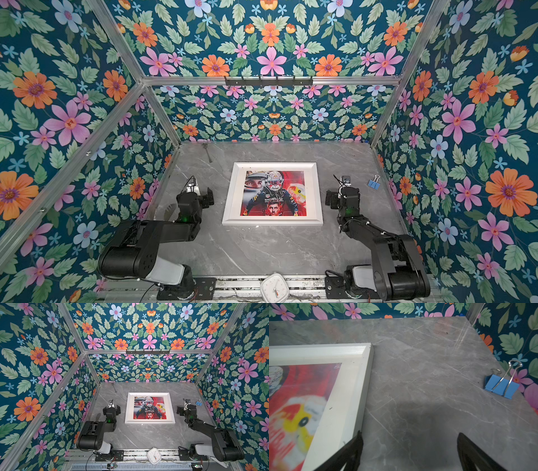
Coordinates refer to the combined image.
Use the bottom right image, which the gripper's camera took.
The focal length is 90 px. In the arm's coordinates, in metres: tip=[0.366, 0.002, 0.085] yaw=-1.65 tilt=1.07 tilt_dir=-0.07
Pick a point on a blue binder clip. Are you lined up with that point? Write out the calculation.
Blue binder clip: at (501, 386)
Where the gripper would land if lowered vertically: (408, 443)
Gap right in the image ~ 0.188 m
Gap up in the image ~ 0.092 m
Image right, in the arm's axes = (cos(yaw), sin(yaw)) = (cos(-1.65), sin(-1.65)) = (-0.079, -0.997)
Image up, in the arm's axes = (-sin(yaw), cos(yaw)) = (0.997, -0.079)
Move = gap right * image right + gap up * image up = 0.188 * (-0.079, -0.997) + 0.092 * (0.997, -0.079) = (0.077, -0.195) m
Goal = tip + move = (0.366, 0.002) + (0.077, -0.195) = (0.443, -0.193) m
Distance to move = sqrt(0.077**2 + (-0.195)**2) = 0.210 m
Lined up (within 0.02 m)? 0.210 >= 0.02, so no
